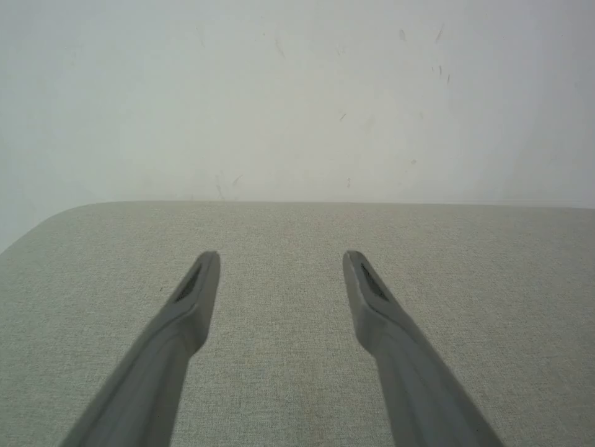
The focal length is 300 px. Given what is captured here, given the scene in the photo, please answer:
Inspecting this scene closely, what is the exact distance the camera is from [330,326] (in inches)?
10.39

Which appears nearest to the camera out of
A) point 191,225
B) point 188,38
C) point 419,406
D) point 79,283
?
point 419,406

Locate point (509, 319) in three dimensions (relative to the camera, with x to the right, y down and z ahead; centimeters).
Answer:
(19.9, 9.0, 27.7)

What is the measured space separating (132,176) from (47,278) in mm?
333

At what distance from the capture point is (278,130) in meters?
0.578

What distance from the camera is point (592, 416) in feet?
0.668

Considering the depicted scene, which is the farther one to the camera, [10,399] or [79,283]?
[79,283]

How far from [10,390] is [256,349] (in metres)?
0.186

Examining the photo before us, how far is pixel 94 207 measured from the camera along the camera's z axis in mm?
505

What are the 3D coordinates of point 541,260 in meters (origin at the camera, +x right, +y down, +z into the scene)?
(0.298, 0.045, 0.364)

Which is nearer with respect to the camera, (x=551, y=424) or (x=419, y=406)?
(x=419, y=406)

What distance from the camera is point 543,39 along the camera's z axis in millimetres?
519

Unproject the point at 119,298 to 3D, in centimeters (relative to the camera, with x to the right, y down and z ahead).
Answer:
(-17.3, 7.3, 28.8)

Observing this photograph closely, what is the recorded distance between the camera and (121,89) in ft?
1.737

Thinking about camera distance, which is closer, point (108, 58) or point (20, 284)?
point (20, 284)

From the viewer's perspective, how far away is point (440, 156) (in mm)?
615

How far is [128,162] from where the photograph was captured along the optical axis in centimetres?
59.4

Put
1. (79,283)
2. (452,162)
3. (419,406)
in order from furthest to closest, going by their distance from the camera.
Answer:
(452,162) > (79,283) > (419,406)

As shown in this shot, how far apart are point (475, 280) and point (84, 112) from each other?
26.47 inches

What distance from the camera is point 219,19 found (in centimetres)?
48.8

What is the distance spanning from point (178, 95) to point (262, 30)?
0.180m

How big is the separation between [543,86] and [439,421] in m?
0.720

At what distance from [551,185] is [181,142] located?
2.568 ft
